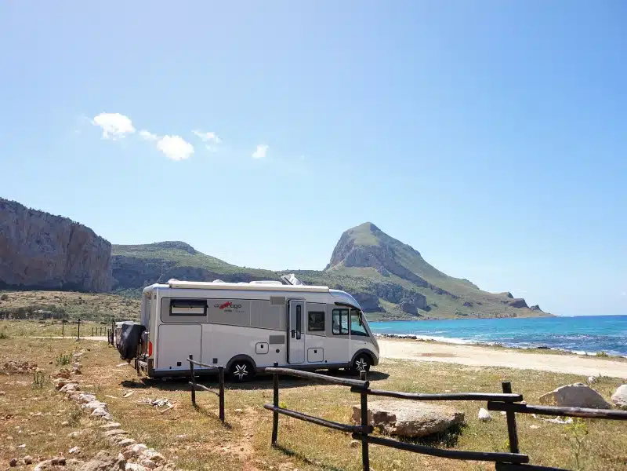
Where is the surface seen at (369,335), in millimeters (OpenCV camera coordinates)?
(1998, 3564, 16891)

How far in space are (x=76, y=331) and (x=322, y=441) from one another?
33604 millimetres

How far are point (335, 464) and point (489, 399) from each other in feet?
7.55

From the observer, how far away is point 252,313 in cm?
1490

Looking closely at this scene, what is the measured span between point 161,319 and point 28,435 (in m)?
6.36

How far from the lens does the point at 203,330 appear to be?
46.4 ft

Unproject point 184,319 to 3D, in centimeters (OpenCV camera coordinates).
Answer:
(-380, 248, 1397)

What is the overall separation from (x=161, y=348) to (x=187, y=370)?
1016 mm

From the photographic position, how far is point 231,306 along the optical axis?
48.1 feet

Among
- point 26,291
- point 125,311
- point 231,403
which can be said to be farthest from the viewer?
point 26,291

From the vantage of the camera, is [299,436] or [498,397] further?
[299,436]

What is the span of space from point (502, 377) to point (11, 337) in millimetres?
25765

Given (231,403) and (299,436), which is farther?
(231,403)

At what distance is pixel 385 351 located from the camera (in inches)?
1310

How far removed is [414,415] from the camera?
731 cm

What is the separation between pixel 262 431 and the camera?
7863 millimetres

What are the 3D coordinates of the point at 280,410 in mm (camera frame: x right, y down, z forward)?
(-499, 2622, 7090)

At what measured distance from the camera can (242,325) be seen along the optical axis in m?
14.7

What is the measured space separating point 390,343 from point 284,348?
1208 inches

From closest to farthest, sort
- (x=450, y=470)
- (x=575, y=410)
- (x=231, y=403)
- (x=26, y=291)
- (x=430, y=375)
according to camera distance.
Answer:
(x=575, y=410) → (x=450, y=470) → (x=231, y=403) → (x=430, y=375) → (x=26, y=291)

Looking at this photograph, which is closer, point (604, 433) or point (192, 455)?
point (192, 455)

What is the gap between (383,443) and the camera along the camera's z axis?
5.70 metres

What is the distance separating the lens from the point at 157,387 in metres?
13.2
